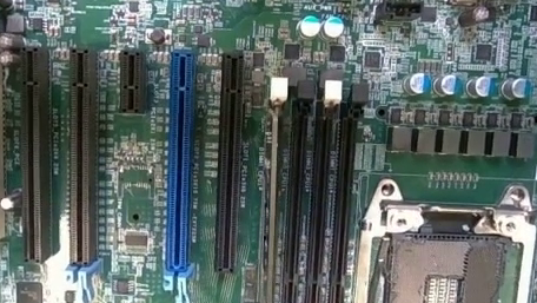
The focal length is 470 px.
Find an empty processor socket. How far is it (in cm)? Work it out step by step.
Pixel: (443, 294)
Edges: (355, 267), (530, 283)
Span in pixels = √((530 − 355)² + (283 − 267)²) = 176 px
Physical span ≈ 7.8 cm
Distance = focal length × physical span ÷ span in pixels = 470 × 7.8 ÷ 176 = 20.8 cm
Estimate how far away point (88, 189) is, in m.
0.195
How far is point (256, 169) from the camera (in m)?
0.198
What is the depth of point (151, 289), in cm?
20.5
